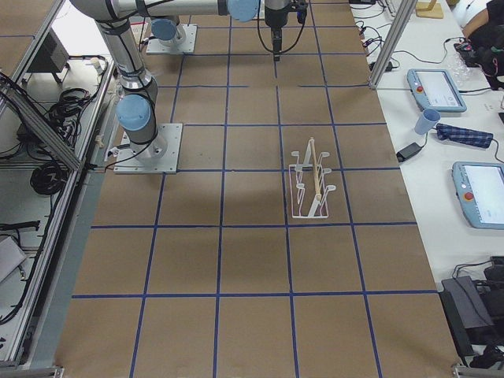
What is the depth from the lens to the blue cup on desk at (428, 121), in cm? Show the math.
Real span: about 12.4 cm
Opposite edges: (421, 133), (434, 109)
Span in the image = sqrt((434 - 421)^2 + (133 - 109)^2) = 27 px
Focal length: about 290 px
Distance from the camera = focal length * real span / span in the image = 290 * 12.4 / 27 = 133.2 cm
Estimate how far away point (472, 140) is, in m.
1.31
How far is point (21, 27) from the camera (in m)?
1.63
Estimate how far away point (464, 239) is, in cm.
111.2
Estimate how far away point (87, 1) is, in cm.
68.6
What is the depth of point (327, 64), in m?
1.50
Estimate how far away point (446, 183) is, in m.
1.23
